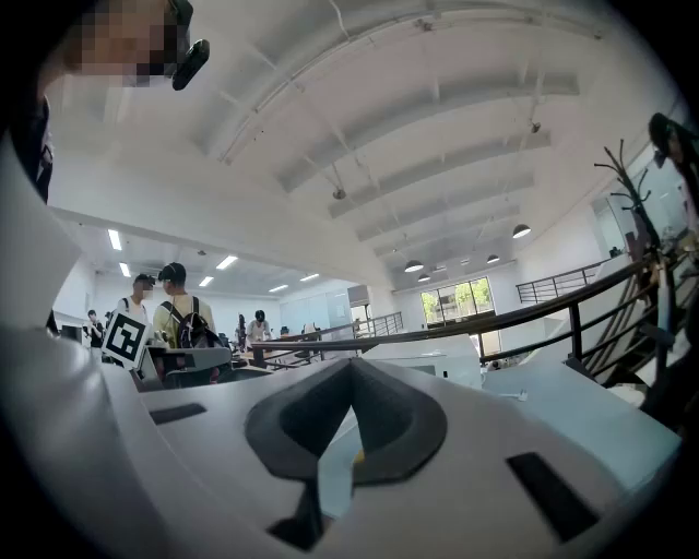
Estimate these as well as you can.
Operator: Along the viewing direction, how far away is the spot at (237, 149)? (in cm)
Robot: Its depth is about 163.9 centimetres.
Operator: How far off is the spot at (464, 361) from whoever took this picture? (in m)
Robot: 0.395 metres from the camera.
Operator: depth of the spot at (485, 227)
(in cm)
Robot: The depth is 440.0 centimetres.
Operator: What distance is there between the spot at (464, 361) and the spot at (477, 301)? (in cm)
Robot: I get 628.3 centimetres.
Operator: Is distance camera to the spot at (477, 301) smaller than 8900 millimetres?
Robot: yep
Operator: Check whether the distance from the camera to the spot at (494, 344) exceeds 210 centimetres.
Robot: yep
